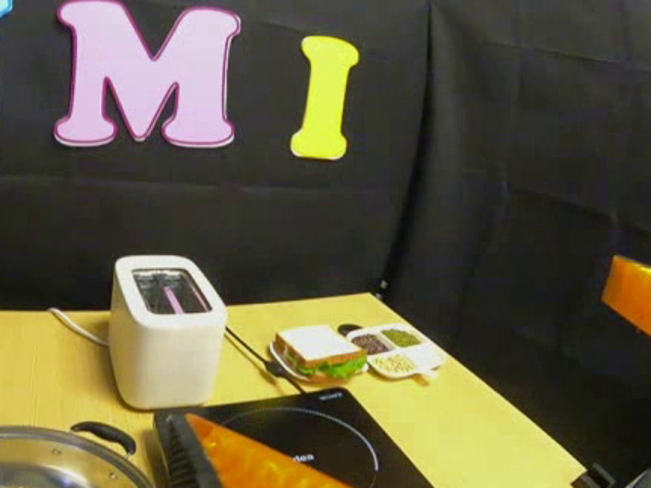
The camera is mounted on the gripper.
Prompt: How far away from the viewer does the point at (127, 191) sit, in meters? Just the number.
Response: 0.879

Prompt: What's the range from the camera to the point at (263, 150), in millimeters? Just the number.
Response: 1009

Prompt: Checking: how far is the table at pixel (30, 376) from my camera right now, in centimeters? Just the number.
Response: 59.2

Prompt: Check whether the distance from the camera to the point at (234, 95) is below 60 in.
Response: yes

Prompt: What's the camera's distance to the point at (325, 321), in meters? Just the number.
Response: 0.940

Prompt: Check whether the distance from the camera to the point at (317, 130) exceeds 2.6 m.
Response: no

